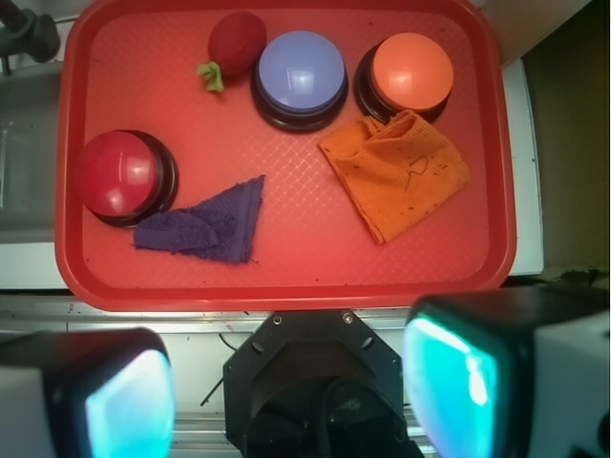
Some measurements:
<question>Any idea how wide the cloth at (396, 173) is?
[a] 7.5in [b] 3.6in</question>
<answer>b</answer>
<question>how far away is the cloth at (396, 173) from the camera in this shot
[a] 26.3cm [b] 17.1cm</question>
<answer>a</answer>
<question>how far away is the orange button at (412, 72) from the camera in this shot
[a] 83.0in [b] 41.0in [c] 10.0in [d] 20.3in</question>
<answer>c</answer>
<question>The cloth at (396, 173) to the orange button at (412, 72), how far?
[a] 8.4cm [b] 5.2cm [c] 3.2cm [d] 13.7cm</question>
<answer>a</answer>
